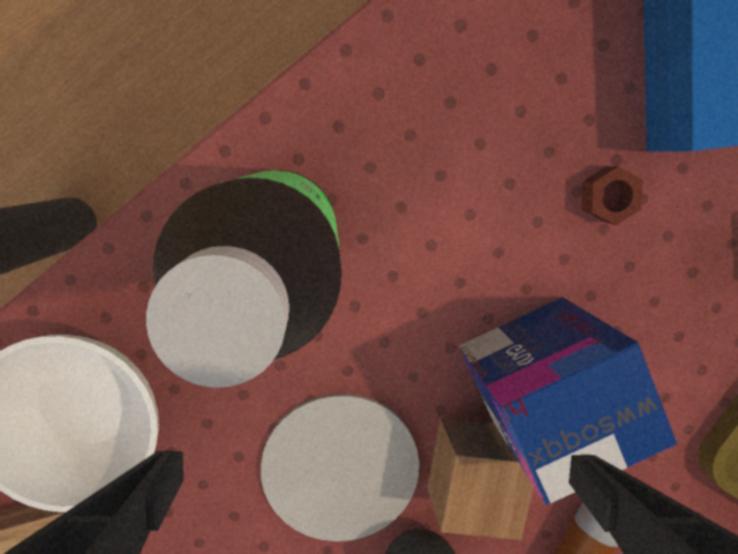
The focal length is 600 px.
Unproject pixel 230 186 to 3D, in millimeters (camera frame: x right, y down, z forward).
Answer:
(-41, -27, 175)

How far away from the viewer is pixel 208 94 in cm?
106.2

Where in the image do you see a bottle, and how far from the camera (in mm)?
(236, 290), 130 mm

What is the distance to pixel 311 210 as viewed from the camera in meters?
0.180

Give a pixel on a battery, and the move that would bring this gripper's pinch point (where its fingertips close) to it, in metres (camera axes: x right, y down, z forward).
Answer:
(586, 536), offset (0.118, 0.104, 0.207)

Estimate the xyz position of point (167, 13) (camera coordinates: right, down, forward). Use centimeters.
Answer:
(-34.7, -45.4, 103.1)

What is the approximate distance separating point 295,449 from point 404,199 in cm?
14.8

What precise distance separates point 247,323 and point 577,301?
0.787 feet

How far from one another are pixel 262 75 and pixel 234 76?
0.049 meters

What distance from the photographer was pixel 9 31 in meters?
1.020

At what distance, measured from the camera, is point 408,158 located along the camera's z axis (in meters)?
0.305

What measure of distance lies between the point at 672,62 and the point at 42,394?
0.352 metres

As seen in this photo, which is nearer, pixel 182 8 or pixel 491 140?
pixel 491 140

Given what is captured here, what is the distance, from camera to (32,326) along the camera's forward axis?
0.308 m

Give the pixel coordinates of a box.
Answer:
(567, 394)

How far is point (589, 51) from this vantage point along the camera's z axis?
30.0cm

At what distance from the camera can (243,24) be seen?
1043mm

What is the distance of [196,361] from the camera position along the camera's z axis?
13.2 centimetres

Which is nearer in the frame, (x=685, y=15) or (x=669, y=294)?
(x=685, y=15)

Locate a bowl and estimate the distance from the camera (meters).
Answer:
(70, 419), 0.315 meters

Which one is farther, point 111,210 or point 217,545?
point 111,210

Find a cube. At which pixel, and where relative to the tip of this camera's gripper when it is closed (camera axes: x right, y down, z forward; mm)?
(477, 481), offset (52, 62, 173)

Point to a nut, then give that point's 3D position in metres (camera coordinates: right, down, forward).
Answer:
(625, 201), at (0.133, -0.039, 0.309)
